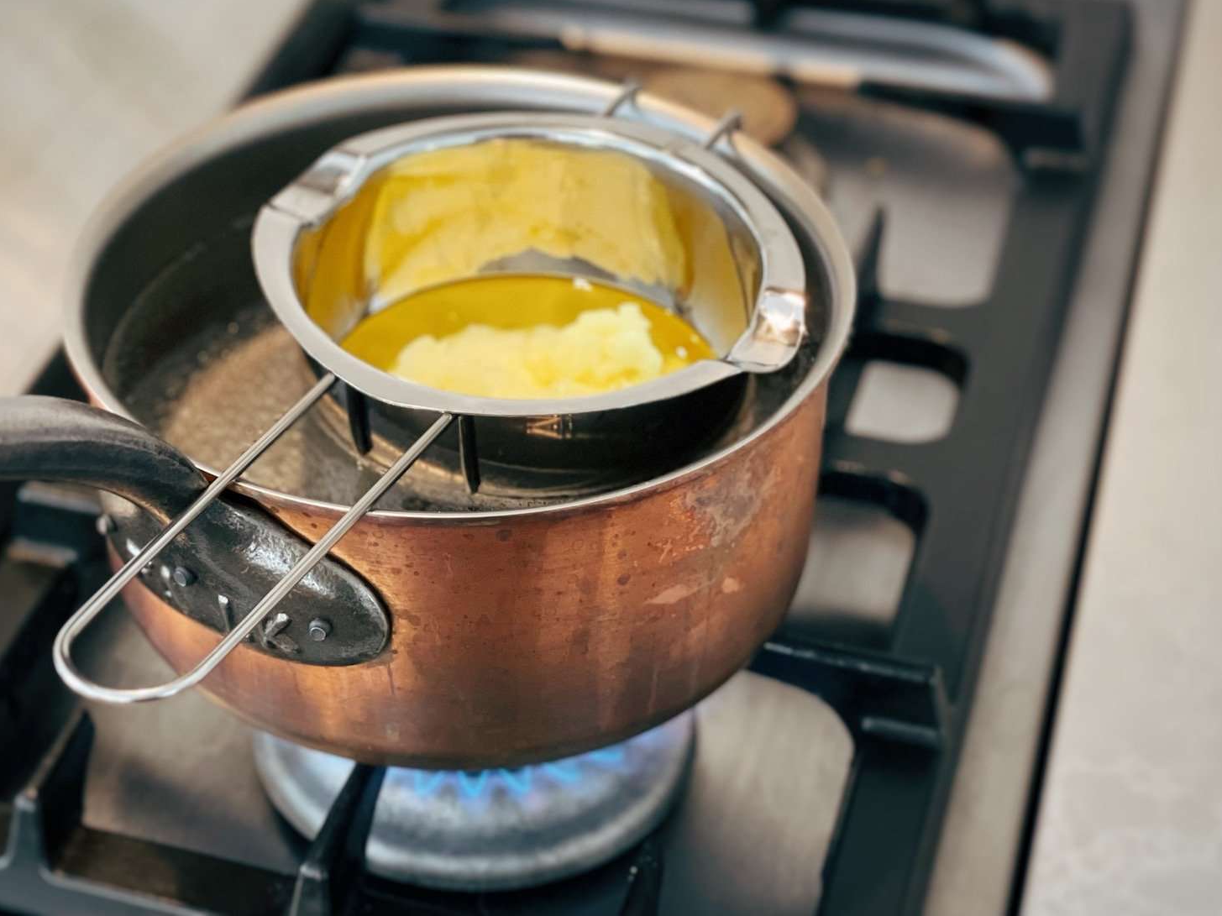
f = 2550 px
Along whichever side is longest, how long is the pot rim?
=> 18.4 cm
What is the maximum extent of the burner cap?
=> 9.0 cm
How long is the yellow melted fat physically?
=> 8.6 cm
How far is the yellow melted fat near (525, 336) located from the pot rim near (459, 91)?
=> 7.7 cm
